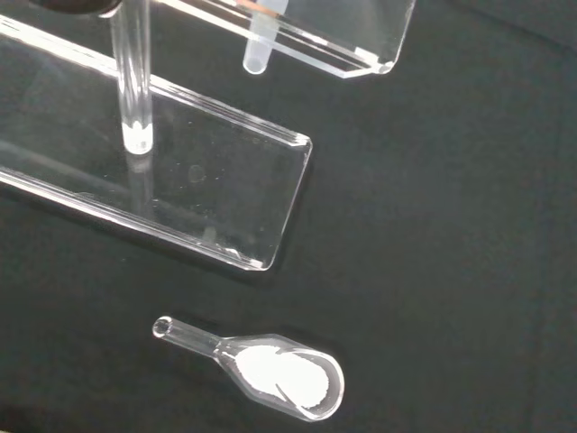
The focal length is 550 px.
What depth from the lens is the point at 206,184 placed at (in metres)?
0.337

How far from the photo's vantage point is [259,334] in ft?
1.026

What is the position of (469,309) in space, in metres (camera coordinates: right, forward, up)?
(0.112, 0.349, -0.058)

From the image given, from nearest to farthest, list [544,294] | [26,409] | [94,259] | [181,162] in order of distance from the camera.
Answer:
[26,409] < [94,259] < [181,162] < [544,294]

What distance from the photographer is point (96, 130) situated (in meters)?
0.334

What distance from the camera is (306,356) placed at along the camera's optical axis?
30.1 centimetres

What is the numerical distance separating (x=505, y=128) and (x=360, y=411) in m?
0.233

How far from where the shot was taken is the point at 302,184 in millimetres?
354

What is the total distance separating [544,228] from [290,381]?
210 millimetres

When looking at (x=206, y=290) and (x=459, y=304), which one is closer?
(x=206, y=290)

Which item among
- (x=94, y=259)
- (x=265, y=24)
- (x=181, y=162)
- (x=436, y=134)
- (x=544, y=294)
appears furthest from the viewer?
(x=436, y=134)

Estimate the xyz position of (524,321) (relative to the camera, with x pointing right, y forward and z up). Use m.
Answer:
(0.149, 0.355, -0.067)

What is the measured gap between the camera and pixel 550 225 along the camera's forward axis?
0.386 m

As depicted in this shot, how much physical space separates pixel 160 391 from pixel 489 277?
0.710ft

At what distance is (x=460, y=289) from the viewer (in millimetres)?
353

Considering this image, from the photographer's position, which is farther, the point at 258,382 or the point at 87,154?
the point at 87,154

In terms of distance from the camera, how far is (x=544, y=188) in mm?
396

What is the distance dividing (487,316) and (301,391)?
0.433 ft

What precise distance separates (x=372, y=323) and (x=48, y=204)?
20.0 cm

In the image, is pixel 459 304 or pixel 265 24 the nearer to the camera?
pixel 265 24

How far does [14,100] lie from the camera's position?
12.97 inches

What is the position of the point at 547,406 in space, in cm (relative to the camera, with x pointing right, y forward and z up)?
(15.6, 33.8, -11.5)

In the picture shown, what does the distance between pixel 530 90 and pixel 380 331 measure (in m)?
0.233
